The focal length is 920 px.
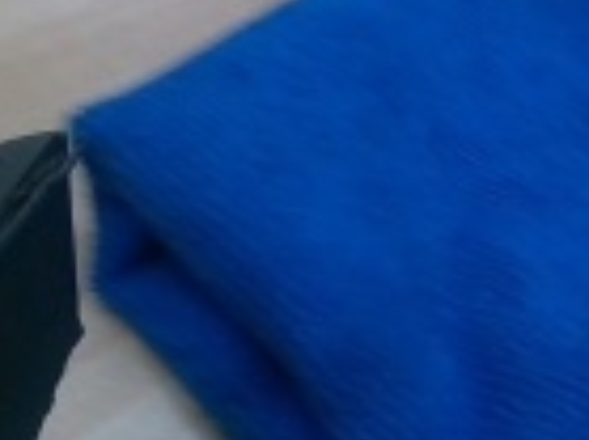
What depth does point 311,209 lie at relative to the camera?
0.485ft

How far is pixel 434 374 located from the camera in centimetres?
14.4

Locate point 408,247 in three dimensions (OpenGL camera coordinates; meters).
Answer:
(0.019, -0.004, -0.153)

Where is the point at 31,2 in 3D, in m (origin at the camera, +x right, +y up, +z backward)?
(-0.058, 0.048, -0.198)

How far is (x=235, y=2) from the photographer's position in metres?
0.207

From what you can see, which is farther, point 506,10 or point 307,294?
point 506,10

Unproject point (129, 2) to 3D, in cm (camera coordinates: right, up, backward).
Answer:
(-3.7, 4.9, -20.2)

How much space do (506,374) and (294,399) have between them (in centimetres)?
3.3

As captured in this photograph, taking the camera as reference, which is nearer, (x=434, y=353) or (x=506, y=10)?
(x=434, y=353)

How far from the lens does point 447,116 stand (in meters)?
0.171

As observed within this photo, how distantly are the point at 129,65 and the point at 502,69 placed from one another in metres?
0.077

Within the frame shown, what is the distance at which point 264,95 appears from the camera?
0.511 ft

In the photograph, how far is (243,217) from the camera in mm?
142

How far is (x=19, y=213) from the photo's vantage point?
0.085 meters

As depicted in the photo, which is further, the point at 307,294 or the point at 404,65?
the point at 404,65

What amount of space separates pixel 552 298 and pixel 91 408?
77 mm

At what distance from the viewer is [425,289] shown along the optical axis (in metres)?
0.150

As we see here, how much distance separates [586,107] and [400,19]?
41 mm

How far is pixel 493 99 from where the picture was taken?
177mm

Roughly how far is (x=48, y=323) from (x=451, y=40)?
0.113 meters
